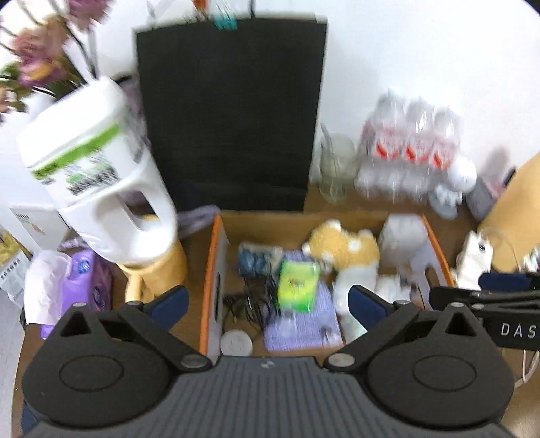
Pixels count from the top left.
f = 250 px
From the camera's view, would pushing the purple tissue pack @ (x=84, y=280) on its right side make it slide toward the green tissue pack @ (x=297, y=283)?
no
If the green tissue pack @ (x=297, y=283) were nudged slightly to the right in the image, would the gap between it and the white jug in the photo shrink?
no
Suppose someone pokes the white jug so it slides right in the picture; does it go away from the centre or toward the centre of the frame?
toward the centre
First claim: the green tissue pack @ (x=297, y=283) is not nearer the camera than the white jug. Second claim: the white jug is not nearer the camera than the green tissue pack @ (x=297, y=283). Which is accurate, the first claim or the second claim?
the first claim
A robot must reject the incorrect claim about distance to the camera. Which does it reject: the green tissue pack @ (x=297, y=283) is nearer or the white jug is nearer?
the green tissue pack is nearer
To push the purple tissue pack @ (x=84, y=280) off the farther of the photo's left and right edges, which side of it do I poke, left or right?
left
